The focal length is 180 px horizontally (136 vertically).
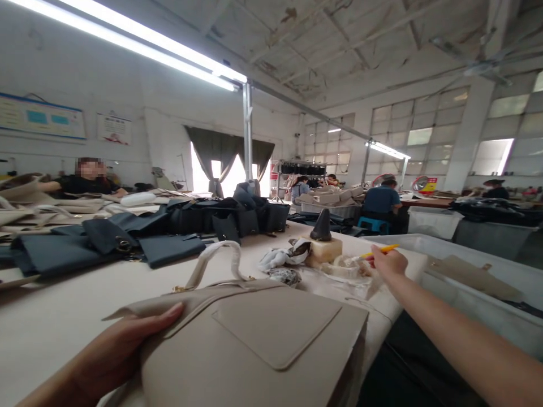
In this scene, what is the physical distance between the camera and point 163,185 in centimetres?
476.4

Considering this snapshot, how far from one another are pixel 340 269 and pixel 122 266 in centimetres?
66.0

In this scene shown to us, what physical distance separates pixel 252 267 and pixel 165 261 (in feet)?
0.915

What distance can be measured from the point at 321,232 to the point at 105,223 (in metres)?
0.779

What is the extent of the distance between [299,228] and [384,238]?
22.11 inches

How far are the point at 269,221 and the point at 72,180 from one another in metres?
2.384

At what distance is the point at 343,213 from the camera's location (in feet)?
10.297

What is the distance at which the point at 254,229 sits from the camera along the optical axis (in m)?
0.877

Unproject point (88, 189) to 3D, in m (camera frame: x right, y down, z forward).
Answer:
(-1.967, -0.207, 2.072)

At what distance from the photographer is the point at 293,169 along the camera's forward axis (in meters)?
6.798

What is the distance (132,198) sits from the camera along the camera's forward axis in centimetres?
148.1

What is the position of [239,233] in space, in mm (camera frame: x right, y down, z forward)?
(-146, 186, 838)

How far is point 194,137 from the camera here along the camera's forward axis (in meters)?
6.643

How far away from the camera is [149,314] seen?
0.714 ft

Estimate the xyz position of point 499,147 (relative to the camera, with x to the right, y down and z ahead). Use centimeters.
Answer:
(948.3, -310.9, 701.1)

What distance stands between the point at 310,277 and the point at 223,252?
0.265 metres

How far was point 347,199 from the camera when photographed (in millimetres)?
3080

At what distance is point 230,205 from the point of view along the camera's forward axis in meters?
0.853
